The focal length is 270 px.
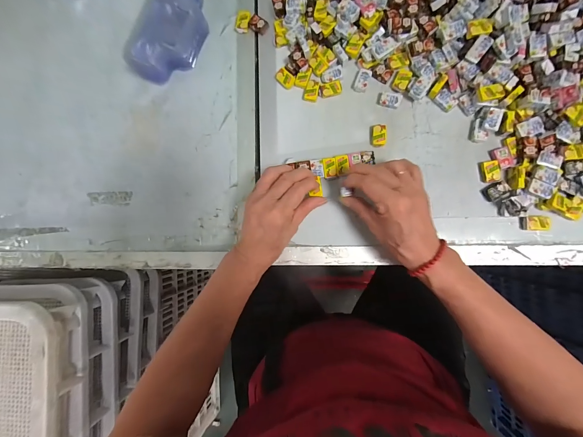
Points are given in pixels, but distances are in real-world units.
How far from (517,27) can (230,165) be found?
1.225 feet

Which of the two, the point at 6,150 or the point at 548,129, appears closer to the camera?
the point at 548,129

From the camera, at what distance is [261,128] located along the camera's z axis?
38.2cm

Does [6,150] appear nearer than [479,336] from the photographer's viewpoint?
No

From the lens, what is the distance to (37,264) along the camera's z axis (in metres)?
0.42

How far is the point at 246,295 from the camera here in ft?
1.05

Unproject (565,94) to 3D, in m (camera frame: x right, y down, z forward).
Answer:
(0.317, -0.143, 0.320)

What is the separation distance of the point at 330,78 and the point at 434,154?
16.9 cm

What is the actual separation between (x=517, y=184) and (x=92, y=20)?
0.65m

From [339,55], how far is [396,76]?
0.08 metres

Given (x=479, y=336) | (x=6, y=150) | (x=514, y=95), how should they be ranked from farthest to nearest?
(x=6, y=150)
(x=514, y=95)
(x=479, y=336)

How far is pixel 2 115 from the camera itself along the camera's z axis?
44.3 cm

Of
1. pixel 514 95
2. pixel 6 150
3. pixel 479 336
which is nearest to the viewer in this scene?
pixel 479 336

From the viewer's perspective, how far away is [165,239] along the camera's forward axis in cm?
39.0

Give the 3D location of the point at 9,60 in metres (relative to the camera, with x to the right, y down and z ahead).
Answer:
(-0.466, -0.260, 0.451)

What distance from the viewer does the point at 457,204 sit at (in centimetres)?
34.7

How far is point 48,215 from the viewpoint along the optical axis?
0.42 meters

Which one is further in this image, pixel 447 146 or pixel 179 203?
pixel 179 203

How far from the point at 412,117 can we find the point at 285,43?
0.20 metres

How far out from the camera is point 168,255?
1.282ft

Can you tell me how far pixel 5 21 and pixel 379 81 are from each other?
2.013ft

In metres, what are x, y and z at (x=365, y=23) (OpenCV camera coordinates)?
(0.094, -0.248, 0.351)

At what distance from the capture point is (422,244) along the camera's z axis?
276 mm
